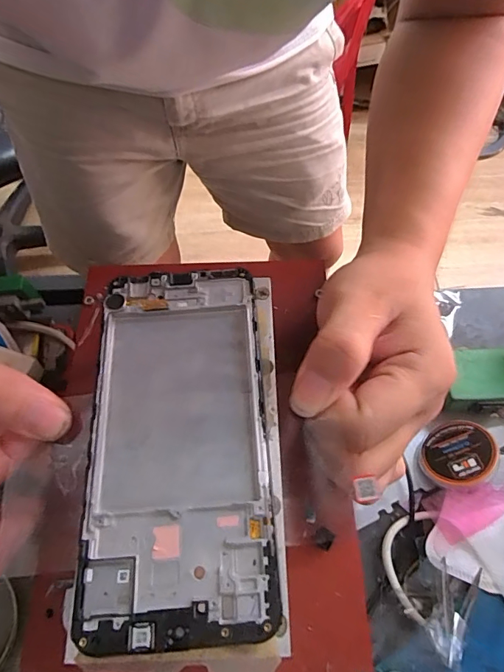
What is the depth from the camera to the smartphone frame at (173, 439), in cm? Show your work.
Edge pixels: (176, 272), (176, 651)
Actual size across the view ≈ 16.1 cm
Apparent size = 651 - 272 = 379 px
Focal length ≈ 430 px
Distance = focal length · actual size / apparent size = 430 · 16.1 / 379 = 18.3 cm
